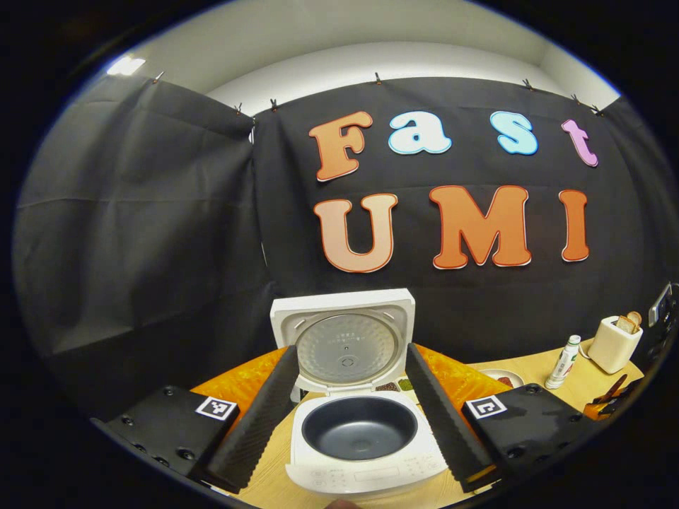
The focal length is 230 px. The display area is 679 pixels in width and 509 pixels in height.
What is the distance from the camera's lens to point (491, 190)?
1.997 ft

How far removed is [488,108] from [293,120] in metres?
0.899

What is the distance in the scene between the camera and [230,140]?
2.854 ft

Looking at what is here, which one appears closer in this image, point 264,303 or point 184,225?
point 184,225

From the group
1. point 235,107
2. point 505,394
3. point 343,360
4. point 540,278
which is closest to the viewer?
point 505,394

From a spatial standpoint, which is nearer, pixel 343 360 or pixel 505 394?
pixel 505 394

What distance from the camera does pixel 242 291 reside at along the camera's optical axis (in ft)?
2.828

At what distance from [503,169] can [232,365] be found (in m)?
1.295

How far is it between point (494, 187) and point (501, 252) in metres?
0.253

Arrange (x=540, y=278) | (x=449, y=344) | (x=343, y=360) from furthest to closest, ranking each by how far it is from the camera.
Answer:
(x=449, y=344), (x=540, y=278), (x=343, y=360)

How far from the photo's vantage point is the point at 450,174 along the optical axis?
66.6cm

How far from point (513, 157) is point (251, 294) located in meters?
1.208

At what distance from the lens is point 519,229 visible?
1.881ft

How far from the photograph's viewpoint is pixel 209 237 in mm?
722

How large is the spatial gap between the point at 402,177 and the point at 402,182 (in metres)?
0.025

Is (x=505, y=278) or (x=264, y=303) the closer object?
(x=505, y=278)

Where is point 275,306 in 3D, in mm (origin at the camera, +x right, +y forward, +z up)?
(-105, 351, -96)

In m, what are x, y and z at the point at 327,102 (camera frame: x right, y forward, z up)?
(-0.069, 0.850, 0.822)

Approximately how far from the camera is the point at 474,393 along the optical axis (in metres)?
0.071

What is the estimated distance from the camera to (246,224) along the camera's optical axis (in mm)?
928

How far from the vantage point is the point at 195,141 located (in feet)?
2.188

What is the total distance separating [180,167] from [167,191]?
13.6 cm

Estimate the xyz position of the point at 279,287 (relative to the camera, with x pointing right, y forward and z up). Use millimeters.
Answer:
(-287, 1046, -178)
